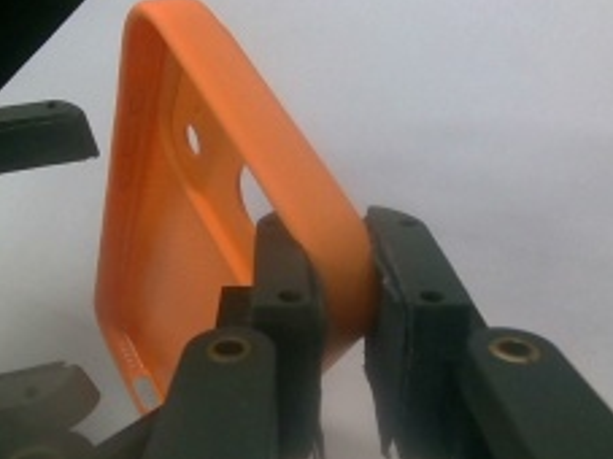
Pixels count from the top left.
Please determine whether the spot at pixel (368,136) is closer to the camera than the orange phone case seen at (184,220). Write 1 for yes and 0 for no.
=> 0
